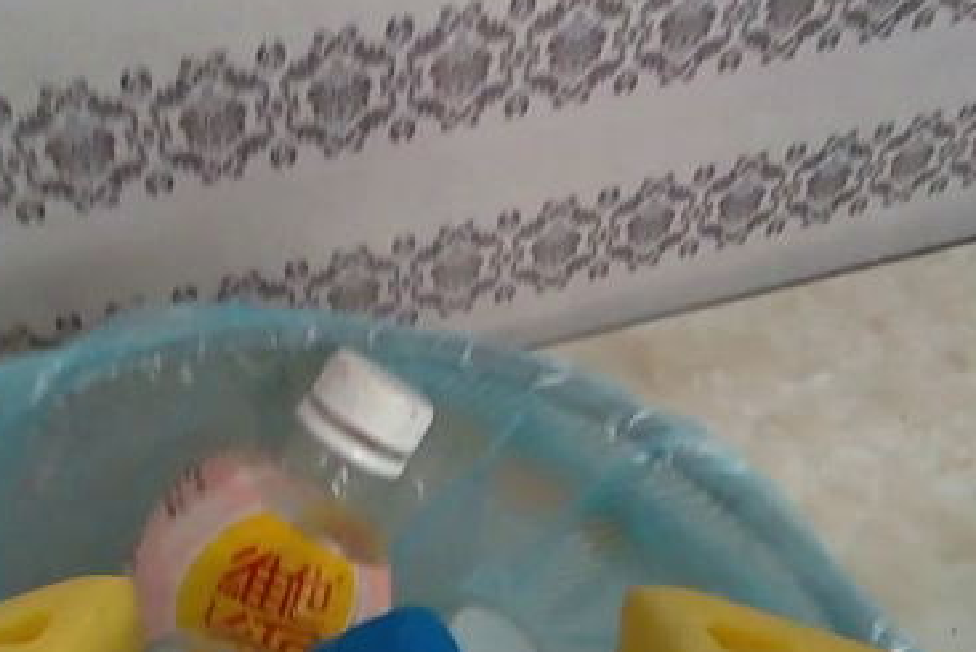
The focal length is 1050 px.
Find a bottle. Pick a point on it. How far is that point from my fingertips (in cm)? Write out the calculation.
Where the fingertips would meet: pixel (379, 635), depth ≈ 9.4 cm
Bottle: pixel (261, 557), depth ≈ 23.2 cm
Forward = object depth − fingertip depth = 23.2 − 9.4 = 13.8 cm
Right of the fingertips ≈ -2.5 cm
Down from the fingertips ≈ 3.3 cm
Distance = √(forward² + right² + down²) = √(13.8² + (-2.5)² + 3.3²) = 14.4 cm
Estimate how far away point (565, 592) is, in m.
0.29
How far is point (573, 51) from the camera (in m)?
0.51
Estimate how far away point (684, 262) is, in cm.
64.2
